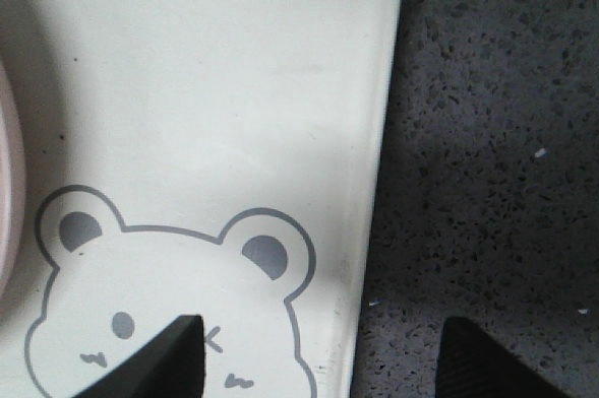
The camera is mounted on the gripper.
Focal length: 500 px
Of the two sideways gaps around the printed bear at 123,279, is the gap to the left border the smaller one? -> yes
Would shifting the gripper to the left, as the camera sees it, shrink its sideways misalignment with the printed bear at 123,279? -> yes
